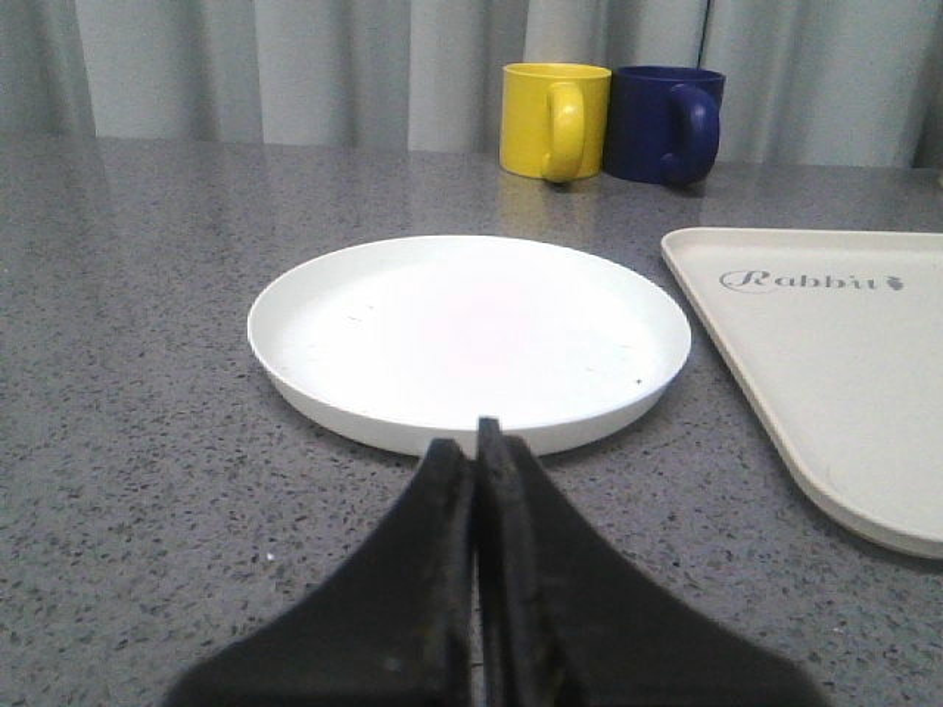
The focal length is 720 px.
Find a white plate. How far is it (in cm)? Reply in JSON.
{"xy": [470, 336], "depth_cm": 32.9}
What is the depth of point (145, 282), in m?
0.38
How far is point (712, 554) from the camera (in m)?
0.21
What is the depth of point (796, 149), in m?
0.67
